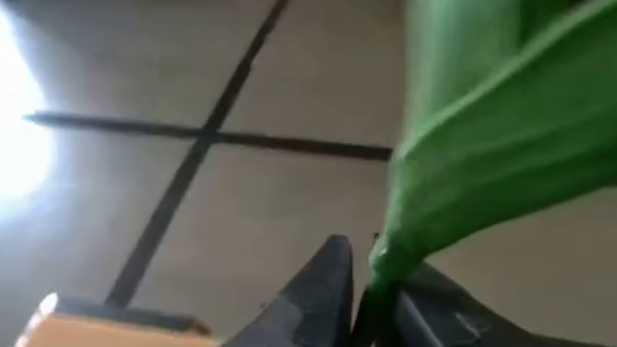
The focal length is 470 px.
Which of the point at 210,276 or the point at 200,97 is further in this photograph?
the point at 200,97

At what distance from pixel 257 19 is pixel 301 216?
4.333 ft

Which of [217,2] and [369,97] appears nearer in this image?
[369,97]

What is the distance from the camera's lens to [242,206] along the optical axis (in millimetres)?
1576

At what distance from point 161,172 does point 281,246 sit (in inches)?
22.29

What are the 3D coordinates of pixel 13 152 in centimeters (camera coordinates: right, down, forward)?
(-115.8, -8.2, 184.7)

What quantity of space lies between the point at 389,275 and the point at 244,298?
4.305 ft

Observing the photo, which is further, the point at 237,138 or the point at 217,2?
the point at 217,2

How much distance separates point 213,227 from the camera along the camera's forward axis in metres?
1.52

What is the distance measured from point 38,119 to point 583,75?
7.424 ft

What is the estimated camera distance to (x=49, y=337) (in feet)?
1.24

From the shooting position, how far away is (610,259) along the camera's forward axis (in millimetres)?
1337

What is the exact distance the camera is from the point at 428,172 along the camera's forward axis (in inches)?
3.34

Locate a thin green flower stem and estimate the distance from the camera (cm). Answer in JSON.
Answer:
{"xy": [572, 126], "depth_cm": 7.3}

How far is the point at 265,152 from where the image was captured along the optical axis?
1.75 m

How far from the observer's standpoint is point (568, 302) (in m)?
1.25

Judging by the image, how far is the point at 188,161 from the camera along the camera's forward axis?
1737 mm

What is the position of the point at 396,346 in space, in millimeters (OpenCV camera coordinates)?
(14, 28, 76)
